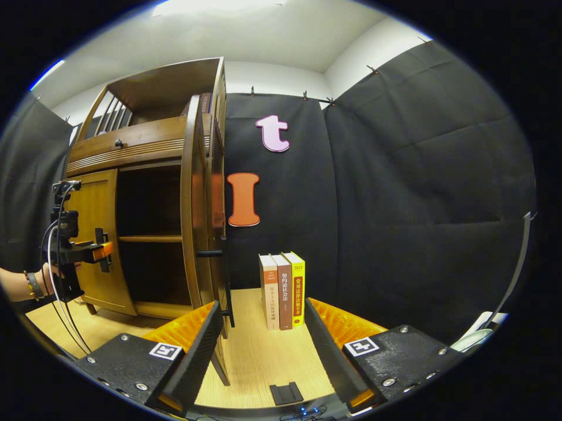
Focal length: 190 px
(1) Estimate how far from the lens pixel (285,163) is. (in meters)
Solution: 1.044
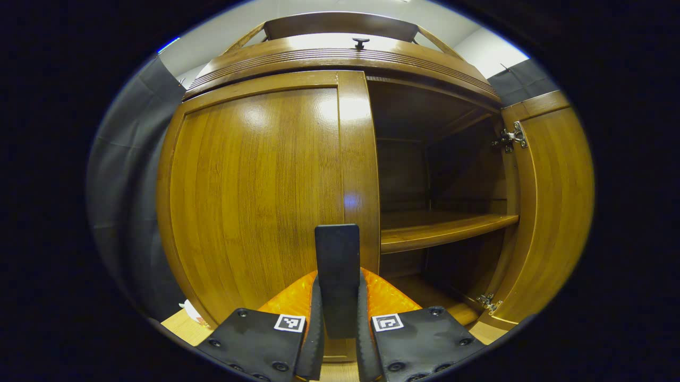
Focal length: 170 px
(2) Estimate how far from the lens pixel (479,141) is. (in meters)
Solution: 0.261
